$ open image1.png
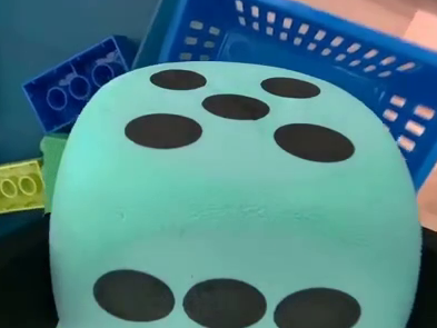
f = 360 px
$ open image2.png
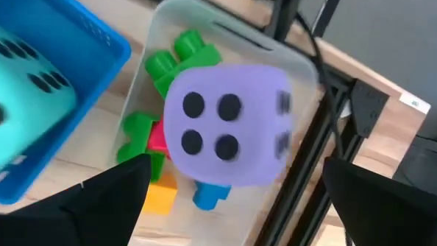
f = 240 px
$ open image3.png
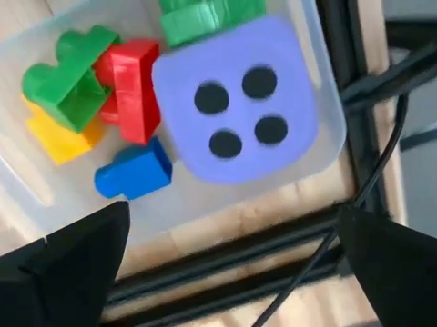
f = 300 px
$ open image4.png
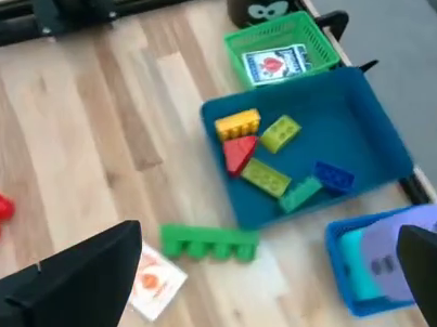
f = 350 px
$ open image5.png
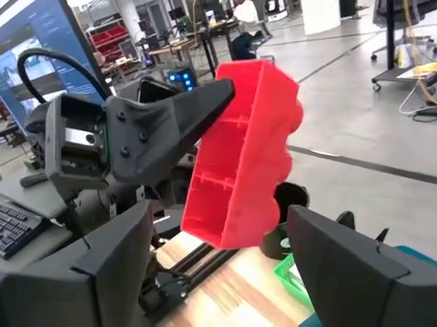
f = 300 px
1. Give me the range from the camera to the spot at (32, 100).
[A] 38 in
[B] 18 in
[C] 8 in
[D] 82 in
[A]
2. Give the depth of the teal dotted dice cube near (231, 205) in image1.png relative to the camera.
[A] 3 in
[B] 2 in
[A]
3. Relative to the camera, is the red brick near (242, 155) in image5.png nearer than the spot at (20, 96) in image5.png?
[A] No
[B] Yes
[B]
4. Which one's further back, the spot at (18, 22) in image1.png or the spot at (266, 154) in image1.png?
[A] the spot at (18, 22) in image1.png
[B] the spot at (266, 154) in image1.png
[A]
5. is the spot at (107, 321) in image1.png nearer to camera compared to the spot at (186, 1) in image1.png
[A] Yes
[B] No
[A]
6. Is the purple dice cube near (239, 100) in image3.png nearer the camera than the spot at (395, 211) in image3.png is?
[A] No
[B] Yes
[B]
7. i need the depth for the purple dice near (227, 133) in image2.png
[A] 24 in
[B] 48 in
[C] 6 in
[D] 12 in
[C]
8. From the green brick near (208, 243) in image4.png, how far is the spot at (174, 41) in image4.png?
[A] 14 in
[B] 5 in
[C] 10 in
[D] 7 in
[A]
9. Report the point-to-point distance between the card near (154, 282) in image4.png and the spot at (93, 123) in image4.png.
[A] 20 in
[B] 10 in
[B]
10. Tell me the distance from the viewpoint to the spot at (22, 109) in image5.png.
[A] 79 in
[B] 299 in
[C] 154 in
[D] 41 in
[D]
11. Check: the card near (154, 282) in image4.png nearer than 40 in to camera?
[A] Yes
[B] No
[A]
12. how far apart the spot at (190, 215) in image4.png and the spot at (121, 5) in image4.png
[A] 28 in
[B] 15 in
[B]
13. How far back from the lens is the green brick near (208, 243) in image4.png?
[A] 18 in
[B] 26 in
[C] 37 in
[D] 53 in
[A]
